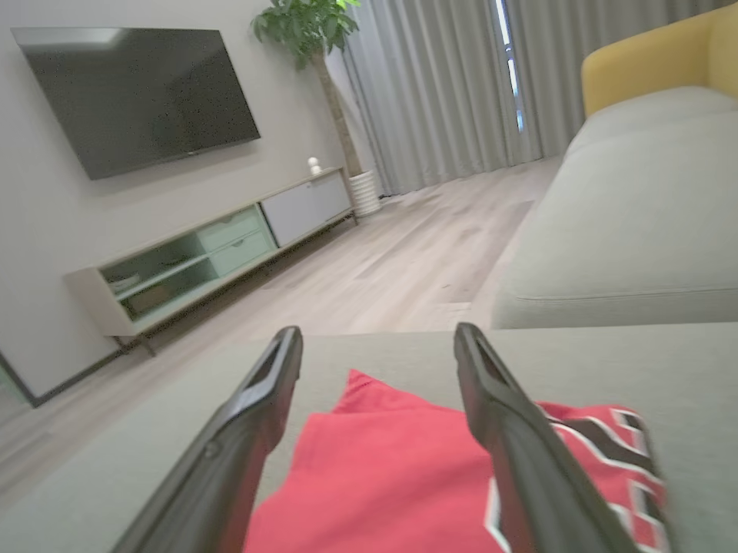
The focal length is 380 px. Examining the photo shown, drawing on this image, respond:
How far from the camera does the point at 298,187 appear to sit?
8.862 ft

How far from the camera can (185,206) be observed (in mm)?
2385

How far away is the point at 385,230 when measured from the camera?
8.890 feet

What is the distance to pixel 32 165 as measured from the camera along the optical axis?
179.3cm

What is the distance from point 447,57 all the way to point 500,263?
264.1 cm

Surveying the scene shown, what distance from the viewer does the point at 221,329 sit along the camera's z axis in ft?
6.188

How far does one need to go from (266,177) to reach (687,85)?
2624 millimetres

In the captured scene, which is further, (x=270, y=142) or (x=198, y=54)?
(x=270, y=142)

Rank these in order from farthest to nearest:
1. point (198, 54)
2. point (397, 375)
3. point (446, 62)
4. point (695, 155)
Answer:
point (446, 62) > point (198, 54) > point (695, 155) > point (397, 375)

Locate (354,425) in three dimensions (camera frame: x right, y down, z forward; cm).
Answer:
(-1.0, 9.7, 23.8)

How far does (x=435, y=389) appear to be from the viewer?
1.014ft

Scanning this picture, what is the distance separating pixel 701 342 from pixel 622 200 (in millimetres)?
434

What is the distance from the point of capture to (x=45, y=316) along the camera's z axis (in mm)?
1772

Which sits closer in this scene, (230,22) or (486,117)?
(230,22)

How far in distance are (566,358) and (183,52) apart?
2.840 meters

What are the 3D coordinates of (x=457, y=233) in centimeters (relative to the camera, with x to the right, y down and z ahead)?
(47.6, -22.9, 206.5)

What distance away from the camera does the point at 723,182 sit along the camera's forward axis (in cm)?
55.5

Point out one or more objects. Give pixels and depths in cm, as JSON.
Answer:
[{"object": "low cabinet", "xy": [211, 253], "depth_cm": 212.8}, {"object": "television", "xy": [134, 92], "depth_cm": 212.0}]
